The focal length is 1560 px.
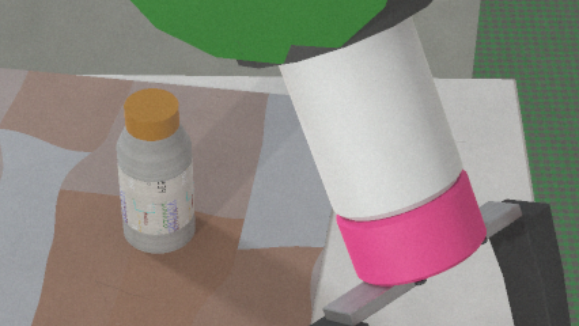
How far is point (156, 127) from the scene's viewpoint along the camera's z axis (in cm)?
84.5

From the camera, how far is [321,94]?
0.593 m

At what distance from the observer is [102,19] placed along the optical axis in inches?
52.45

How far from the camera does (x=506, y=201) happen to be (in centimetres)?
67.6

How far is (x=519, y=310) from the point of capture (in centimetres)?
67.6

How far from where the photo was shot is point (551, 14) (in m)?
2.660

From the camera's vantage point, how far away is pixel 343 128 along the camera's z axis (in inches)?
23.43
